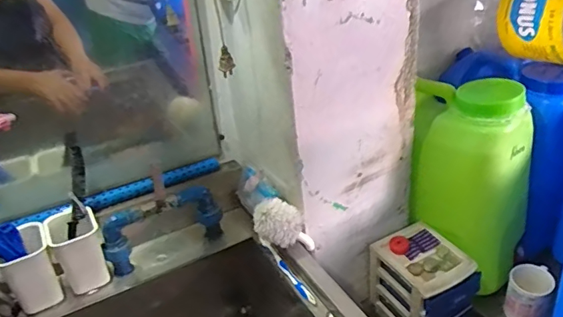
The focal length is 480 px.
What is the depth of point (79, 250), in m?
0.760
